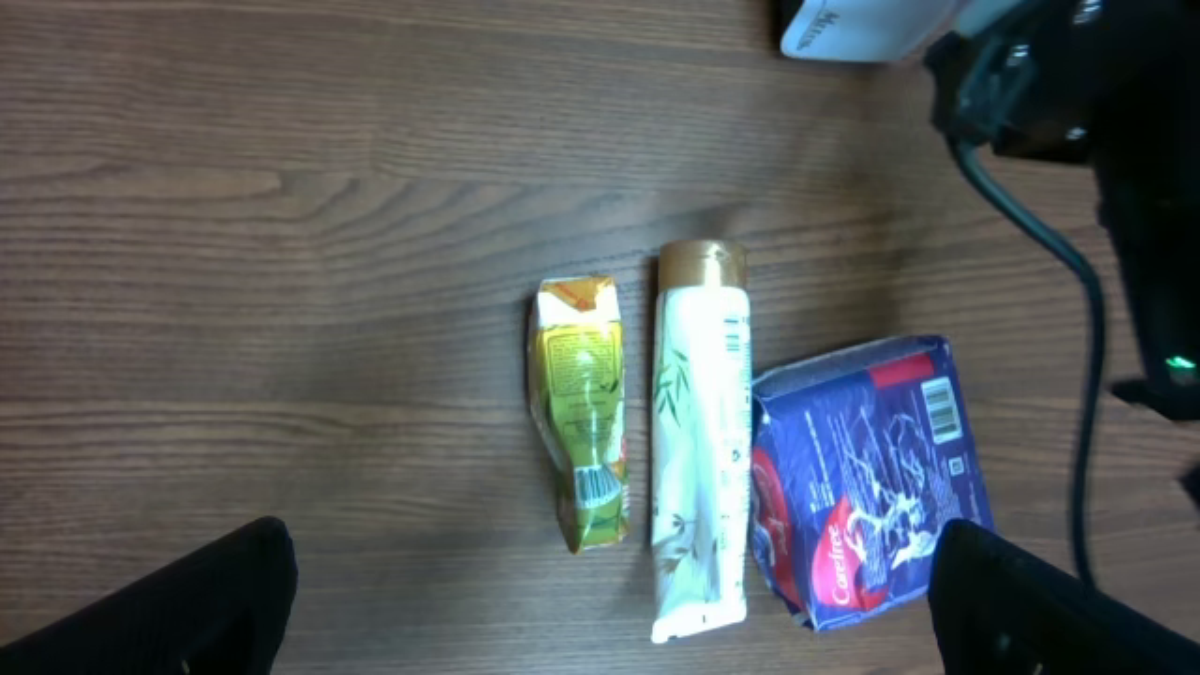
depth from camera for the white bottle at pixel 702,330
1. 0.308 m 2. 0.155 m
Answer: 1
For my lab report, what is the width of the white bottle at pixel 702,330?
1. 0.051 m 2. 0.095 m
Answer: 1
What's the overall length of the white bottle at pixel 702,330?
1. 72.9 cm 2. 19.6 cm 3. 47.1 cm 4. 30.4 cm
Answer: 2
